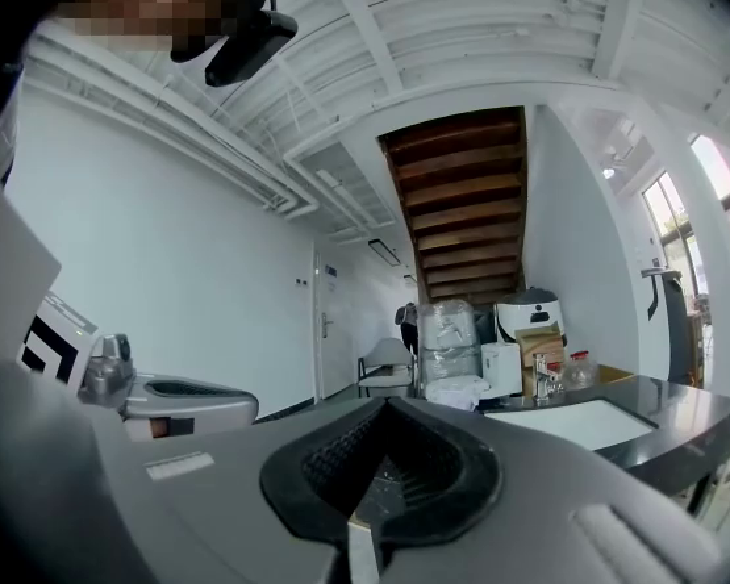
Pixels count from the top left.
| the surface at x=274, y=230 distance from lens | 2.16 m |
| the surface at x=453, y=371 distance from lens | 1.55 m |
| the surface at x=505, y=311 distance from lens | 1.45 m |
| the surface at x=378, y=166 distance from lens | 1.75 m |
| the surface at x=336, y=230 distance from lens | 3.12 m |
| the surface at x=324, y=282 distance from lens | 2.80 m |
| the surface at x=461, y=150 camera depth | 1.50 m |
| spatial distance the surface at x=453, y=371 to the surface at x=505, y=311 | 0.70 m |
